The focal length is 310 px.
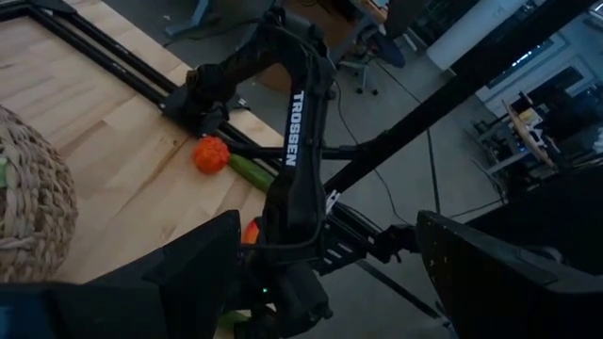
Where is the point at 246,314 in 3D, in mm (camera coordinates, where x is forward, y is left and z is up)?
(517, 97, -243)

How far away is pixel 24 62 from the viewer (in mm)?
550

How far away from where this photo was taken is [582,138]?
4245mm

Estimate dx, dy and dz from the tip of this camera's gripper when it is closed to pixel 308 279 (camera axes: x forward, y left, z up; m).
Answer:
(0.253, 0.004, -0.108)

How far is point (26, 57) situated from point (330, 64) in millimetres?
572

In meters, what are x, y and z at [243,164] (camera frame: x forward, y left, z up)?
(0.711, 0.139, 0.018)

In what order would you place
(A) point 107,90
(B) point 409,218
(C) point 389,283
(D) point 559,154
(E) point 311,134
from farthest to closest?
(D) point 559,154 → (B) point 409,218 → (C) point 389,283 → (A) point 107,90 → (E) point 311,134

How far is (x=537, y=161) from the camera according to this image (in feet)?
14.169

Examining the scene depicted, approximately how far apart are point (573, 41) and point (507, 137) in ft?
5.699

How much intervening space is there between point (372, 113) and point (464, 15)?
9.419 ft

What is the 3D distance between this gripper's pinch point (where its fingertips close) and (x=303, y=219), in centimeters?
26.0

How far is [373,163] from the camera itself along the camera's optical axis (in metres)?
0.648

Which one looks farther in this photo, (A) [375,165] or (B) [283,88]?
(B) [283,88]

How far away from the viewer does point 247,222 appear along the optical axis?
0.653 m

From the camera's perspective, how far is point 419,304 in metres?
2.254

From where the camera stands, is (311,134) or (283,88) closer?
(311,134)

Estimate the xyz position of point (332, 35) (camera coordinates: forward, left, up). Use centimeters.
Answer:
(216.8, -20.5, 97.7)

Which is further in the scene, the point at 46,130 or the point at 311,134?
the point at 46,130

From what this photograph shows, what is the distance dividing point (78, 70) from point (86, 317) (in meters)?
0.743

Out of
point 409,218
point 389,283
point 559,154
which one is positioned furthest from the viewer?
point 559,154

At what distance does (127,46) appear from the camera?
71.1 cm

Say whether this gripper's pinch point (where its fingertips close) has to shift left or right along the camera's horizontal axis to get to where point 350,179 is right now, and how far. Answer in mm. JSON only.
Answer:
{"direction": "right", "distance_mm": 97}

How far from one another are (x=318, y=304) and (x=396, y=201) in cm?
247.1

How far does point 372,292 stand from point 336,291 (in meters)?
0.325

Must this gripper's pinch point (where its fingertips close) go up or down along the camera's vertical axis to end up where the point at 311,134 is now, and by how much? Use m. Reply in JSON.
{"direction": "up", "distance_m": 0.066}

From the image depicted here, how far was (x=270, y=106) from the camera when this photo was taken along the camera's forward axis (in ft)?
7.679

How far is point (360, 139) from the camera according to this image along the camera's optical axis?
288.0 cm
